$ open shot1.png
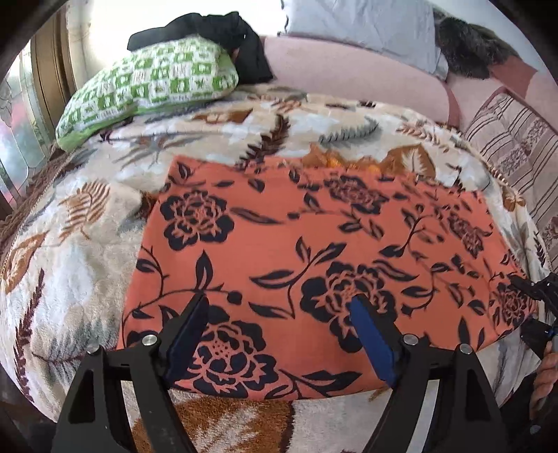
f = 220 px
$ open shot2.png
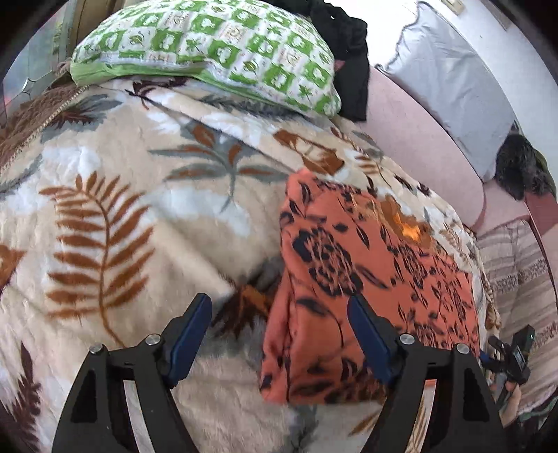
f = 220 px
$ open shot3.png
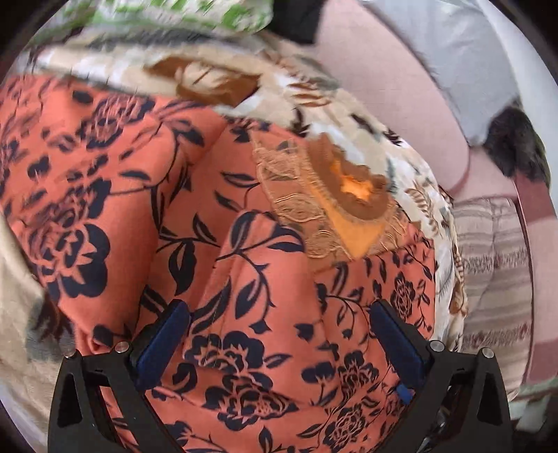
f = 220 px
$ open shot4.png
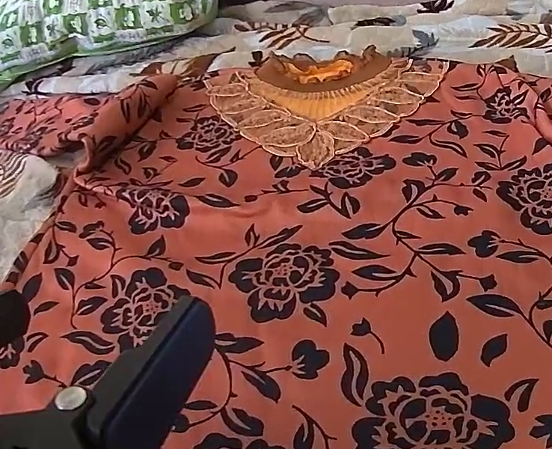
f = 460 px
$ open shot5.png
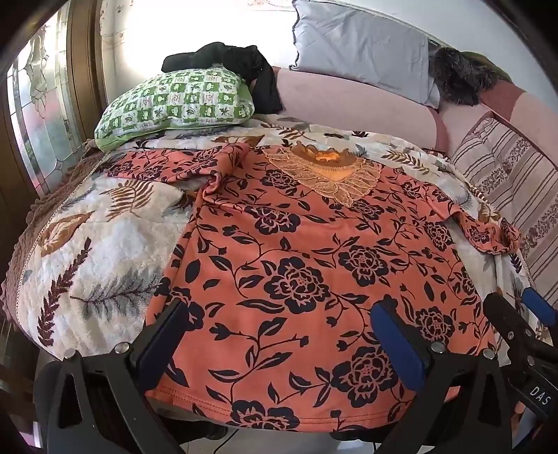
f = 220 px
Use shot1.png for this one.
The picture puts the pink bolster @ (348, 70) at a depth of 0.427m.
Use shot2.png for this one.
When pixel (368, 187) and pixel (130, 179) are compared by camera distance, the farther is pixel (368, 187).
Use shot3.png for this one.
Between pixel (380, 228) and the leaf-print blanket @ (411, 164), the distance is 0.270m.
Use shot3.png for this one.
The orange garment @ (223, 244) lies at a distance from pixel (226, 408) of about 0.119m.
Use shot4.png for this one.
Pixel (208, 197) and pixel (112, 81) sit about 0.328m from each other.
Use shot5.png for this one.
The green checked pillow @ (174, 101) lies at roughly 0.435m from the camera.
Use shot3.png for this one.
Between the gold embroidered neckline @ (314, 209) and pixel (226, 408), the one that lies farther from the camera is the gold embroidered neckline @ (314, 209).
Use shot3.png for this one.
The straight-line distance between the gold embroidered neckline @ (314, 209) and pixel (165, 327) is 0.166m.
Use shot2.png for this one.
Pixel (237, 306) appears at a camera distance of 0.156m.
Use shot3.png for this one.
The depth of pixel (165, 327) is 0.078m.
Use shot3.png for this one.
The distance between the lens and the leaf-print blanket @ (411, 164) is 0.402m.
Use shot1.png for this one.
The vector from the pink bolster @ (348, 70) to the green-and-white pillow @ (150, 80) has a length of 0.501m.
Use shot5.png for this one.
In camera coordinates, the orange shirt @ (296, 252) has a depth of 0.273m.
